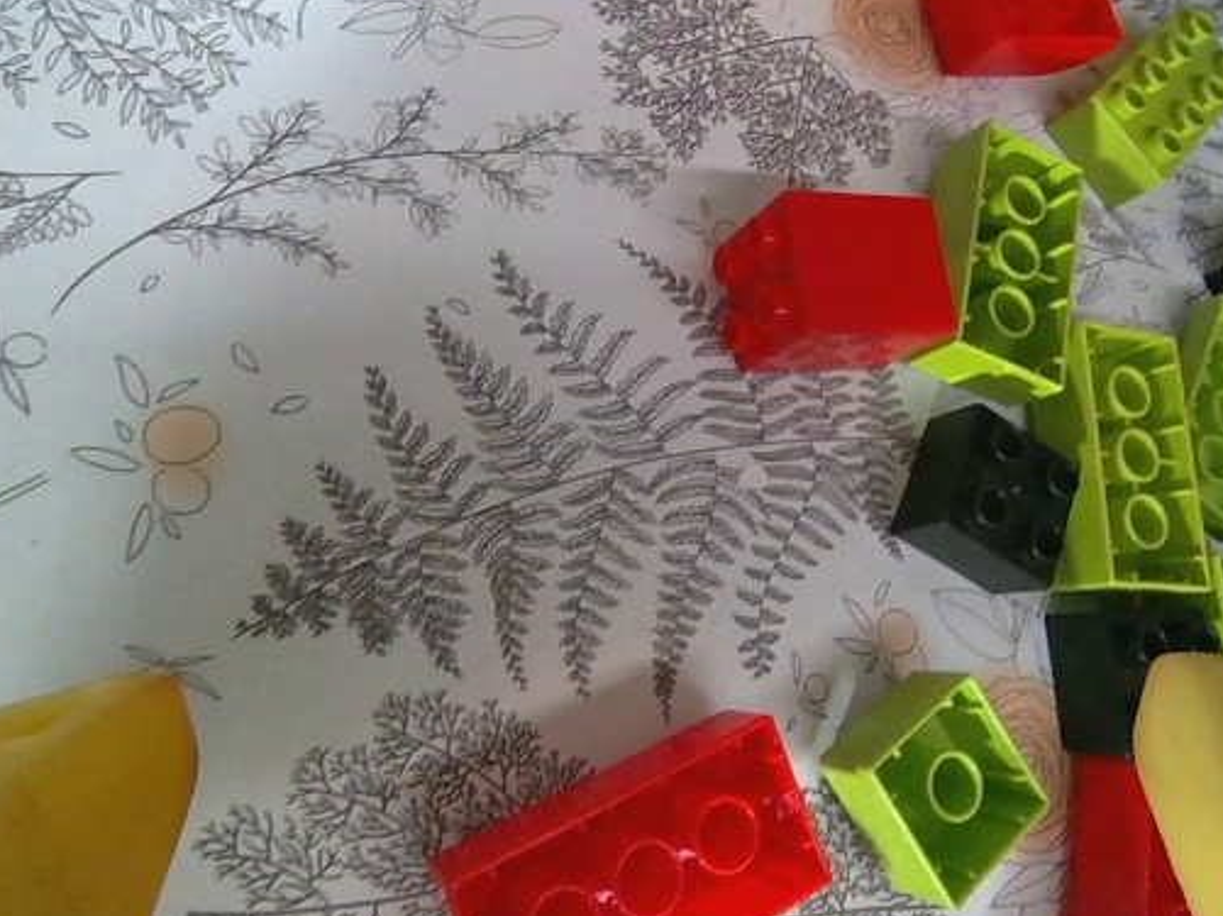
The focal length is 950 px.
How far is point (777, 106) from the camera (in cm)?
24.5
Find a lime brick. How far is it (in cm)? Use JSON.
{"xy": [936, 782], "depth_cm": 19.1}
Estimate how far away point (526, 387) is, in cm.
20.0
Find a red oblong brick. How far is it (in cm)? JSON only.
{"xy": [633, 863], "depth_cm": 16.2}
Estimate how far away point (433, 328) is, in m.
0.196
